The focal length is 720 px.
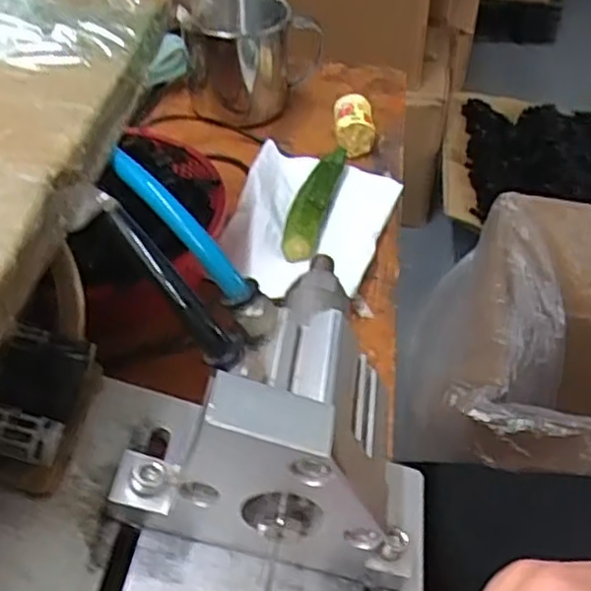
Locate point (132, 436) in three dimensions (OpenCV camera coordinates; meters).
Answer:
(-0.060, 0.053, 0.268)

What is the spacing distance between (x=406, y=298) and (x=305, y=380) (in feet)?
4.108

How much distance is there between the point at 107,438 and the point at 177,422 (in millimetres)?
26

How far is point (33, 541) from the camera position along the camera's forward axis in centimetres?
22.9

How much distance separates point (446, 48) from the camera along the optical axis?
1.541 meters

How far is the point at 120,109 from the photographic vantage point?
259mm

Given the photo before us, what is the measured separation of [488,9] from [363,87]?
1.817 m

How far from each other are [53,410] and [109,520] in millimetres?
42

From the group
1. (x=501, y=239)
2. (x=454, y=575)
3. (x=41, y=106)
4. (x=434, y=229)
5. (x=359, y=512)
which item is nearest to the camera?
(x=359, y=512)

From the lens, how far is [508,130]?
1603 millimetres

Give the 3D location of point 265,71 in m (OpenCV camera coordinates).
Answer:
(-0.020, -0.156, 0.522)

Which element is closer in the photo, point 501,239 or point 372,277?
point 372,277

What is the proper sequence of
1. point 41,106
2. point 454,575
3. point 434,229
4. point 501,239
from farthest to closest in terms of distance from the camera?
1. point 434,229
2. point 501,239
3. point 454,575
4. point 41,106

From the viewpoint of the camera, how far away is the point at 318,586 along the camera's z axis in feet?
0.809

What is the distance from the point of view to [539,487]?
481mm

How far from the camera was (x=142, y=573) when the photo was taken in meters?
0.231

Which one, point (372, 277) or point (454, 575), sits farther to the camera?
point (454, 575)

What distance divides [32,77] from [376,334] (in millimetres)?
199

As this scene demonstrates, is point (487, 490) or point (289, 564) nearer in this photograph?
point (289, 564)

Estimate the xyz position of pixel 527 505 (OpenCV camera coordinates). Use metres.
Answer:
(0.159, 0.144, 0.472)

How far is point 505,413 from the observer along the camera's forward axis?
0.672 metres

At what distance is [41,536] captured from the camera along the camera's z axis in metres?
0.231

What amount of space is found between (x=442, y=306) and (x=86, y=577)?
81.3cm
